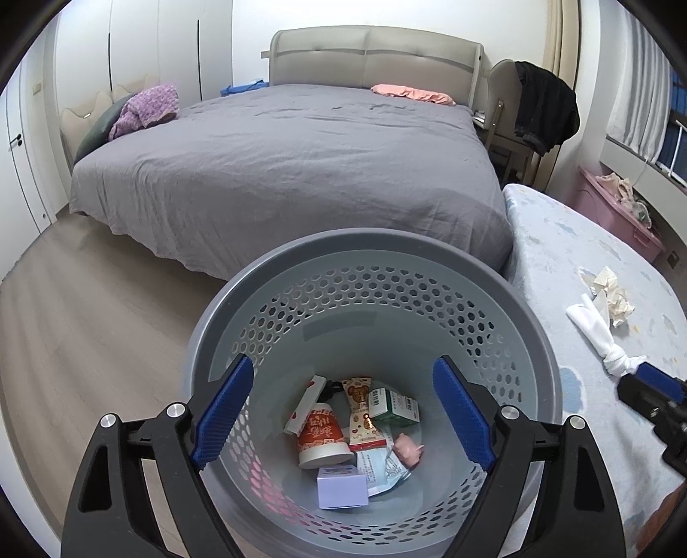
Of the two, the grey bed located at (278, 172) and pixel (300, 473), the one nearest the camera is pixel (300, 473).
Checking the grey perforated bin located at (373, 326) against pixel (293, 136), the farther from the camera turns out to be pixel (293, 136).
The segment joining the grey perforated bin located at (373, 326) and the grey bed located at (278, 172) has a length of 25.1 cm.
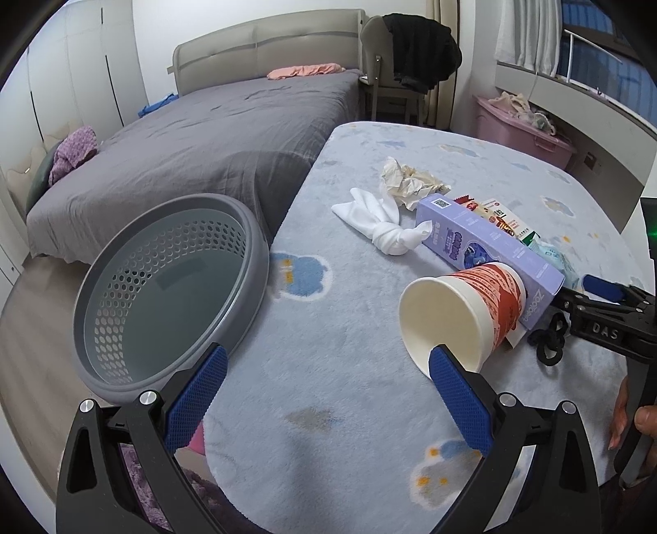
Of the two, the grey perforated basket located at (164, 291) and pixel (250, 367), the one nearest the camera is pixel (250, 367).
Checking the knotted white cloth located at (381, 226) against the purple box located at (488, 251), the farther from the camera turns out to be the knotted white cloth.
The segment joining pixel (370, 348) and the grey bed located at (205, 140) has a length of 48.8 cm.
